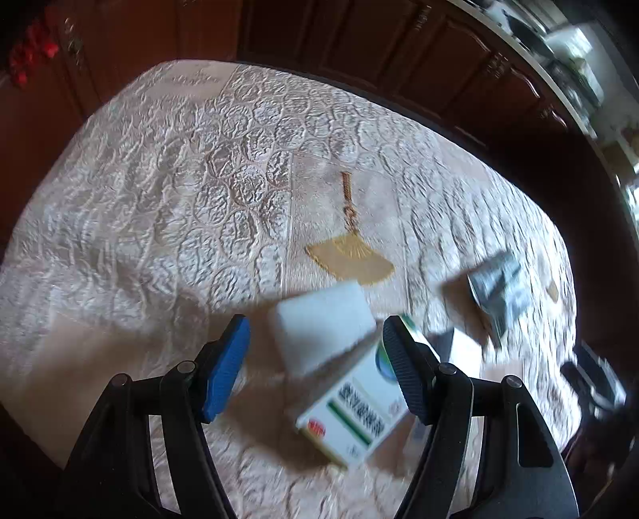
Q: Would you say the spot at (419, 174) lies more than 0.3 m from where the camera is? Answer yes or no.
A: No.
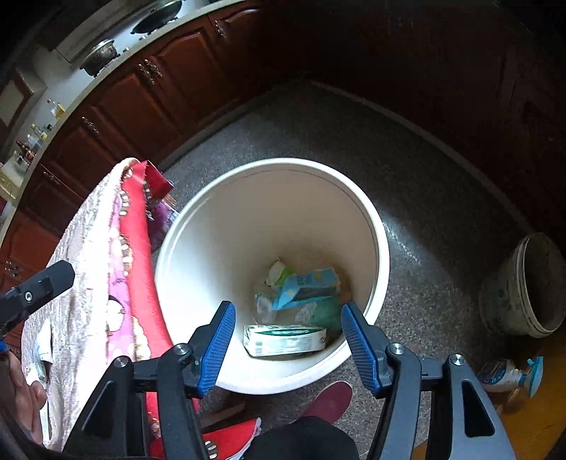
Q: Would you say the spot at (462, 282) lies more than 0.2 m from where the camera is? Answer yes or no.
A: Yes.
